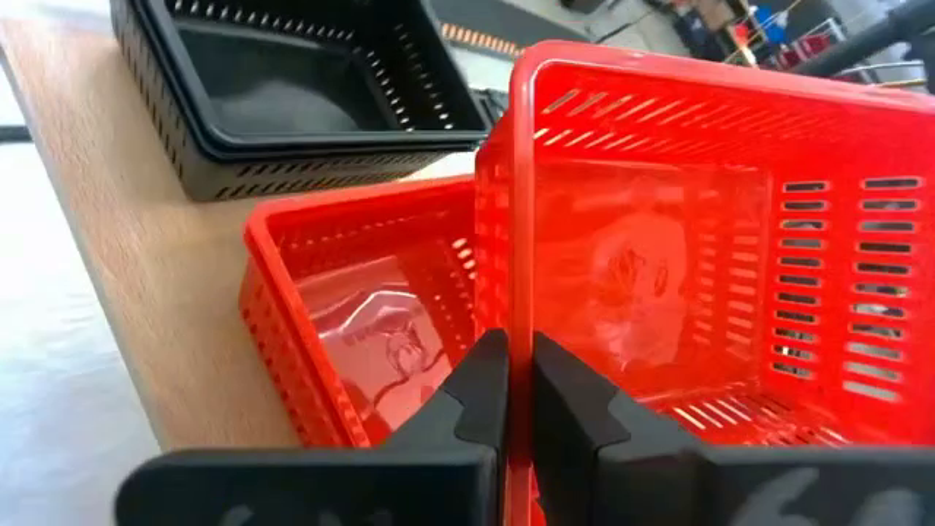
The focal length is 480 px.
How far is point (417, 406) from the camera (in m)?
0.23
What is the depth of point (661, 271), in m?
0.19
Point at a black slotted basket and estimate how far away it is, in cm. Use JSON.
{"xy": [307, 94], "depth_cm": 26.0}
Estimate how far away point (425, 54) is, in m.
0.27
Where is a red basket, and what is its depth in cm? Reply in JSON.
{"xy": [706, 197], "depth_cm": 19.6}
